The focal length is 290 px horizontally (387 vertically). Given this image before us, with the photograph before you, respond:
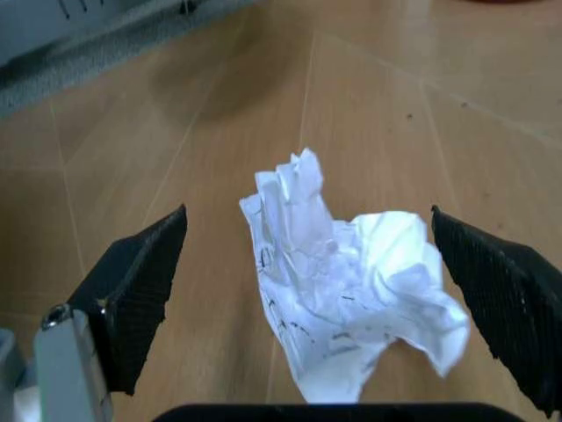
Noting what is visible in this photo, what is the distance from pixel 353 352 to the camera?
0.164 metres

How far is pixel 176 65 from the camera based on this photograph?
46.7 cm

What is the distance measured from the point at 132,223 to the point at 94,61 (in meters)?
0.367

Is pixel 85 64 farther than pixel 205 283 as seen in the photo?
Yes

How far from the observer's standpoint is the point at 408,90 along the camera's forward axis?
360 mm

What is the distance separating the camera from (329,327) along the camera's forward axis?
0.171 metres

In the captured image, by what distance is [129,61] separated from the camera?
498mm

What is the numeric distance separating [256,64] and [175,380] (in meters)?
0.354

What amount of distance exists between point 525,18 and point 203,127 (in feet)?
1.614

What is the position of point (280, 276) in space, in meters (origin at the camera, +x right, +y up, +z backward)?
(0.002, -0.031, -0.185)

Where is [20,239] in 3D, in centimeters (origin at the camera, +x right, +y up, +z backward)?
(-25.3, -2.0, -27.9)

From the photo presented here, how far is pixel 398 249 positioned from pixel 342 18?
0.409m

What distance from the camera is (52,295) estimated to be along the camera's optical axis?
0.242 meters

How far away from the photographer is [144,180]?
31.5 centimetres

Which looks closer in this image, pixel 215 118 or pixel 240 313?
pixel 240 313

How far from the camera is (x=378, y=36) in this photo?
445 millimetres

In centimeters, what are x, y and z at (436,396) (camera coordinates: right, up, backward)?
(10.2, -8.7, -17.8)

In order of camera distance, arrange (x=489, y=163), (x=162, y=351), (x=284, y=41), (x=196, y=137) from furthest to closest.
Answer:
(x=284, y=41) > (x=196, y=137) > (x=489, y=163) > (x=162, y=351)

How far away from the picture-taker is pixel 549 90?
32.4 centimetres

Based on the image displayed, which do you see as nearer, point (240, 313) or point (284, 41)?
point (240, 313)

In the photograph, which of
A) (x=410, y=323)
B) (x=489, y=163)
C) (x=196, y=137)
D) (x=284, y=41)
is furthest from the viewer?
(x=284, y=41)

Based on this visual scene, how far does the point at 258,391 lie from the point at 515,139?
1.028 feet

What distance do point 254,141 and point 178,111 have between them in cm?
12.5
